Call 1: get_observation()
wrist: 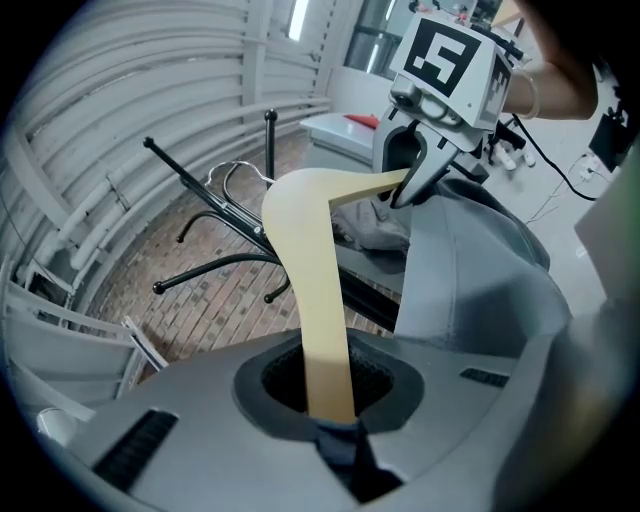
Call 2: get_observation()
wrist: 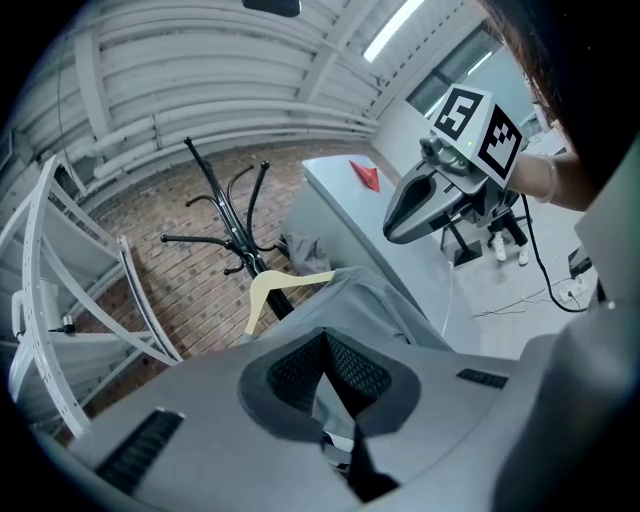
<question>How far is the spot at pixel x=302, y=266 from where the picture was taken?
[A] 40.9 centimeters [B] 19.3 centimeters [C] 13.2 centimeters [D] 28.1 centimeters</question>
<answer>A</answer>
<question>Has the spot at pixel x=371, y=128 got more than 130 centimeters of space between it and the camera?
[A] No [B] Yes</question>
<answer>B</answer>
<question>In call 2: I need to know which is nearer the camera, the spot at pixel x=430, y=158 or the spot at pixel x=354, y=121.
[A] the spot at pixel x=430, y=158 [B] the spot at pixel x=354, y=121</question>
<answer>A</answer>
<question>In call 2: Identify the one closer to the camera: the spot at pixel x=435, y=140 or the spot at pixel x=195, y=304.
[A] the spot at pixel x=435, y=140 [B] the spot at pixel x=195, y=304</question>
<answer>A</answer>
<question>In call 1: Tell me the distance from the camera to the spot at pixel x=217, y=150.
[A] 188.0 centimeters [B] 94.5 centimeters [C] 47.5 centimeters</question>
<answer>B</answer>
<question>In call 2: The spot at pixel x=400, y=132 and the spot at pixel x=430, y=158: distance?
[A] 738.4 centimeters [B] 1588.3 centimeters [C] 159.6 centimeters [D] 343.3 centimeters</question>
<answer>D</answer>
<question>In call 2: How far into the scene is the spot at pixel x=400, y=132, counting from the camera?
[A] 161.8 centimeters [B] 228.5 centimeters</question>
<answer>B</answer>
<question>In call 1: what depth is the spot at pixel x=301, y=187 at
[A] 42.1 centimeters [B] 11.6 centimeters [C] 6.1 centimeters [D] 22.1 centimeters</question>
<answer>B</answer>
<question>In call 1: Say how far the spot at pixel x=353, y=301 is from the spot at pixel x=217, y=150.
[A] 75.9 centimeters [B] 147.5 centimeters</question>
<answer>B</answer>
